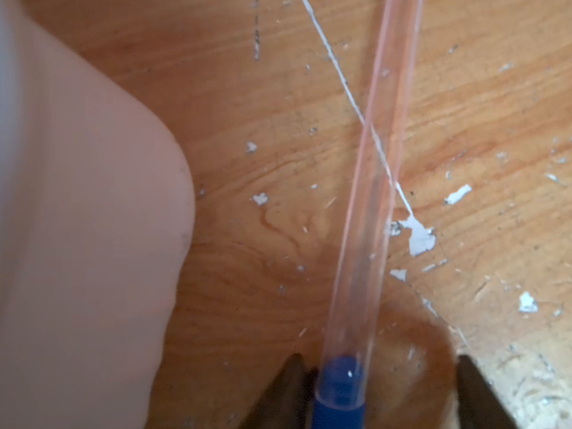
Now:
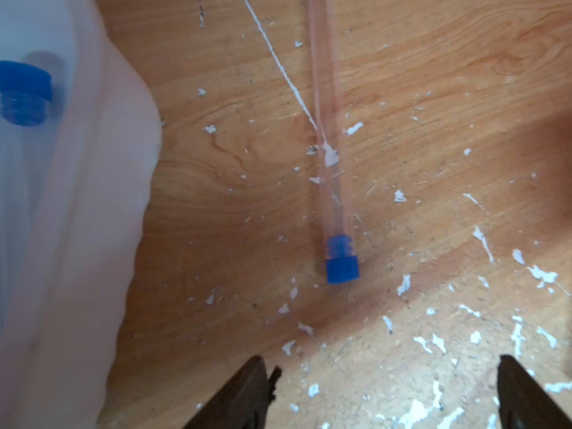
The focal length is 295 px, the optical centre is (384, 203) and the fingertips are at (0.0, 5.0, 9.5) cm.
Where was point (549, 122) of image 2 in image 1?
out of view
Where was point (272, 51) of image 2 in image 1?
[345, 86]
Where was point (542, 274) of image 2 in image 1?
out of view
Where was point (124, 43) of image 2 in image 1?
[161, 87]
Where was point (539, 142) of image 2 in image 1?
out of view
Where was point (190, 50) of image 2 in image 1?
[240, 91]
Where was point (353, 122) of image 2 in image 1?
[456, 184]
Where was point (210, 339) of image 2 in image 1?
out of view
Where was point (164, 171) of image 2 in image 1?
[198, 258]
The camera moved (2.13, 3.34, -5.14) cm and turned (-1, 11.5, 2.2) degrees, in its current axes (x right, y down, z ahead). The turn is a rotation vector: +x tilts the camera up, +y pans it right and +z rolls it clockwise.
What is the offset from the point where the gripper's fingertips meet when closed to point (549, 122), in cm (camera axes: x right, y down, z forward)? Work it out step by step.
In image 1: out of view, so can't triangulate
Estimated depth: about 19.4 cm
Right of the camera: about 10.8 cm
Down from the camera: about -5.0 cm
From the fingertips = (right, down, depth) - fingertips = (10.8, -5.0, 19.4) - (0.0, 5.0, 9.5) = (10.8, -10.0, 9.9) cm
Would the fingertips close on that exact spot? no
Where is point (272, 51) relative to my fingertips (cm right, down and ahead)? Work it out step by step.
In image 1: (345, 86)
Lens distortion: small, but non-square pixels can throw off triangulation
Estimated depth: about 15.7 cm
Right of the camera: about -6.0 cm
Down from the camera: about -7.6 cm
From the fingertips = (right, down, depth) - fingertips = (-6.0, -7.6, 15.7) - (0.0, 5.0, 9.5) = (-6.0, -12.6, 6.2) cm
Would the fingertips close on that exact spot? no
